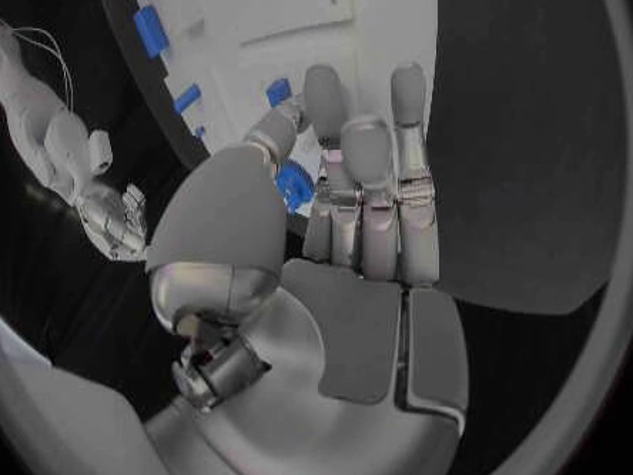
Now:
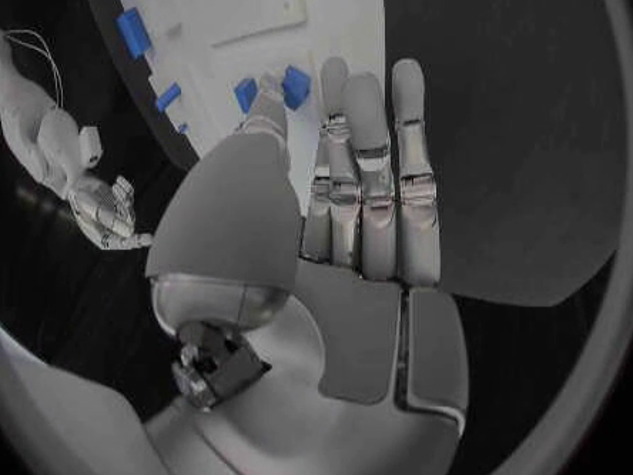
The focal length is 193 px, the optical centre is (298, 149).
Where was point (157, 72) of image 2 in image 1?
[174, 72]
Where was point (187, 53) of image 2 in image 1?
[210, 52]
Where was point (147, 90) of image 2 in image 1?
[162, 92]
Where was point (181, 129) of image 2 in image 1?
[198, 132]
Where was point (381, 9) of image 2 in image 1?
[434, 11]
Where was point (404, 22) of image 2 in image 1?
[456, 26]
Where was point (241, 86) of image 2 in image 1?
[273, 87]
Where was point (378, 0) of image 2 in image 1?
[431, 2]
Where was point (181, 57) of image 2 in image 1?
[203, 57]
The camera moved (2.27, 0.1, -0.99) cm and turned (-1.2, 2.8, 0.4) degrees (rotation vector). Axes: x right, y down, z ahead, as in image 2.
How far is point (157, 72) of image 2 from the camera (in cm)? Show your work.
Same point in image 1: (174, 72)
Lens distortion: too large to triangulate
Depth by eye ≈ 26.2 cm
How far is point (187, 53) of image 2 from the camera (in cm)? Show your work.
Same point in image 1: (210, 52)
Lens distortion: too large to triangulate
Depth by eye ≈ 19.5 cm
